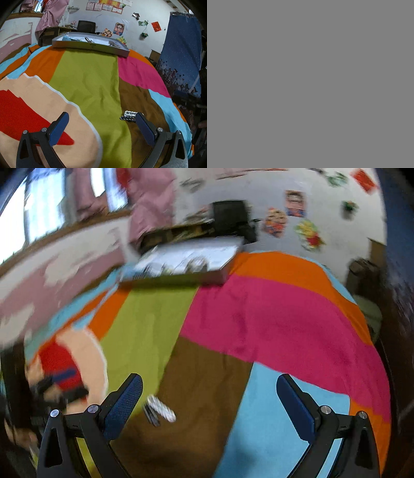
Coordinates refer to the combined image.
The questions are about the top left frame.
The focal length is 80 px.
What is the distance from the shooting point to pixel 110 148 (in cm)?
11.3

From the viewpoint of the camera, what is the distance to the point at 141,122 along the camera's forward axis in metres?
0.085

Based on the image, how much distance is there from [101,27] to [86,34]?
1.718 meters

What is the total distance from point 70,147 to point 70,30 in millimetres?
1729

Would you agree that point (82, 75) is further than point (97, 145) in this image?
Yes

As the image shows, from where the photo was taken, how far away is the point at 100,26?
62.01 inches

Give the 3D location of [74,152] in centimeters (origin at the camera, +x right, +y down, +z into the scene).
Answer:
(-4.4, 9.9, 9.2)

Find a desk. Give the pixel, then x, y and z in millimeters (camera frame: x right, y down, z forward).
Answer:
[51,32], at (-704, -800, 713)

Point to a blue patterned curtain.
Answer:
[181, 54]

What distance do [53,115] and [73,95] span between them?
0.240 feet

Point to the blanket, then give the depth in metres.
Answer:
(85, 80), 0.232 metres

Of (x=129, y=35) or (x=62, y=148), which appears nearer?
(x=62, y=148)

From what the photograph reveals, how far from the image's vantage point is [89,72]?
250mm

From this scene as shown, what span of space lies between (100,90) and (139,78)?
0.584 feet

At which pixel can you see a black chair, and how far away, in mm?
[86, 26], 1407 mm

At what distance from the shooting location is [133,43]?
1.841 m

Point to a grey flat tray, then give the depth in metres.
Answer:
(90, 47), 0.277 metres

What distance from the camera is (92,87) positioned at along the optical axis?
0.741 ft

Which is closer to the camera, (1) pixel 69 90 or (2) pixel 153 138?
(2) pixel 153 138

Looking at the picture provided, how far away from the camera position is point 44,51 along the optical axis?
0.258 metres

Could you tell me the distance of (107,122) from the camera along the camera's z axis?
162 millimetres

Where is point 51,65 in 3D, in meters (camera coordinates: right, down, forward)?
(-0.169, -0.080, 0.214)
